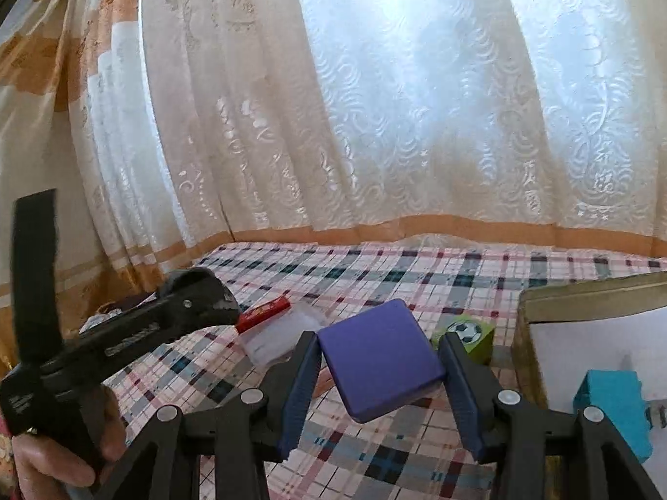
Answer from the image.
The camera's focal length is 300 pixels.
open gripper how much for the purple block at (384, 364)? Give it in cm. 3.8 centimeters
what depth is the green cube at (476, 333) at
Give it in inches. 8.2 inches
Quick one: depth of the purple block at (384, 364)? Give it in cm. 10.3 centimeters
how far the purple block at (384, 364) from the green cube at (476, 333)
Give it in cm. 12.7 centimeters
